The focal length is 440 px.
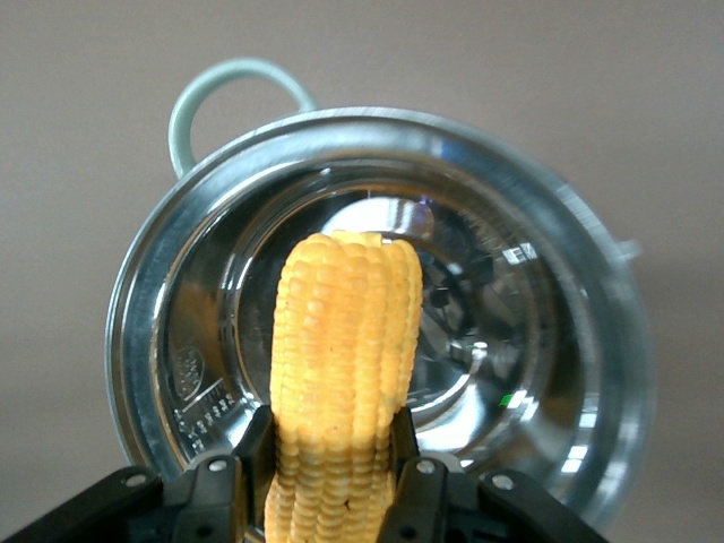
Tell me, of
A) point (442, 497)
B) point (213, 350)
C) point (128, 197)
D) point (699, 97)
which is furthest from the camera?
point (128, 197)

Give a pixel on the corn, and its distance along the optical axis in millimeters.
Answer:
(345,351), 144 millimeters

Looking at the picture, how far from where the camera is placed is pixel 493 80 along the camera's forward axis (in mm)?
290

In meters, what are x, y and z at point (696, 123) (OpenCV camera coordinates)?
(0.212, -0.096, 0.277)

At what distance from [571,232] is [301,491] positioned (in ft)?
0.477

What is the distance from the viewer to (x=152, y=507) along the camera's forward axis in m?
0.106

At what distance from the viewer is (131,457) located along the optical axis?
0.616 feet

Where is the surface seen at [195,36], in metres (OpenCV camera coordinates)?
(-0.123, -0.172, 0.315)

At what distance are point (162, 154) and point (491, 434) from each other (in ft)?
0.977

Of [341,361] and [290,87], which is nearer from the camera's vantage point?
[341,361]

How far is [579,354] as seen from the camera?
196 mm

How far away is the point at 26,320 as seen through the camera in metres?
0.365

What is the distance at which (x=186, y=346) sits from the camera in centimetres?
20.0

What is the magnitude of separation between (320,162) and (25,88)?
1.017 ft

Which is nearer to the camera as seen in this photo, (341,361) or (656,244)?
(341,361)

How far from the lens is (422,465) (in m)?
0.116

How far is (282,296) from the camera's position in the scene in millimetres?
150

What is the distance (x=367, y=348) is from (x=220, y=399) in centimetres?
10.1
